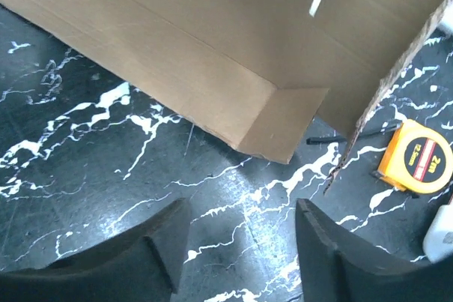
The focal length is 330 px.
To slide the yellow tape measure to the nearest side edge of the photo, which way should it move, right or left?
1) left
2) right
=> 2
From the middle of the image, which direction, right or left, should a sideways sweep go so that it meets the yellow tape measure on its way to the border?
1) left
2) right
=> 2
